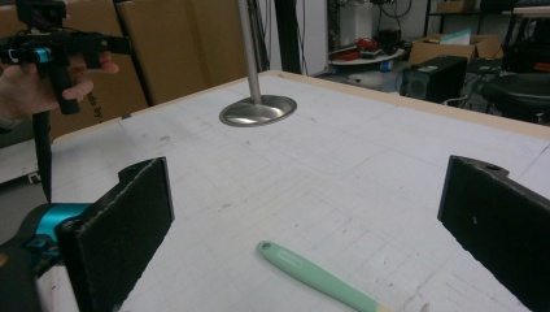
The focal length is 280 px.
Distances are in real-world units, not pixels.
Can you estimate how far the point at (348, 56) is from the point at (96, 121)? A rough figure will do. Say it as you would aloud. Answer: Ninety-four inches
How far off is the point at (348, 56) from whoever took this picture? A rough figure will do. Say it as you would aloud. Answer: One hundred sixteen inches
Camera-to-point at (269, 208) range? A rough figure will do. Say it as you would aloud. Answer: Eleven inches
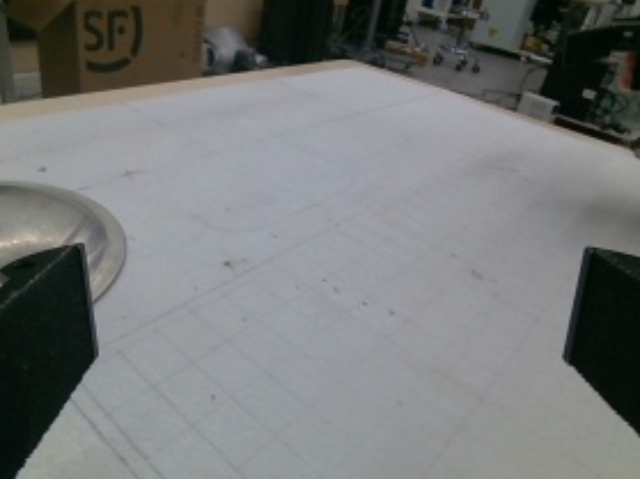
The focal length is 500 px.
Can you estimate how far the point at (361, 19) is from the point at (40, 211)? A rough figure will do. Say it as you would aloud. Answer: One hundred forty-two inches
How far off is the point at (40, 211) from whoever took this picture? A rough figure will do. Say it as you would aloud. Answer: Ten inches
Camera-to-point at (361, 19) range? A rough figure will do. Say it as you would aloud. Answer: One hundred thirty-eight inches
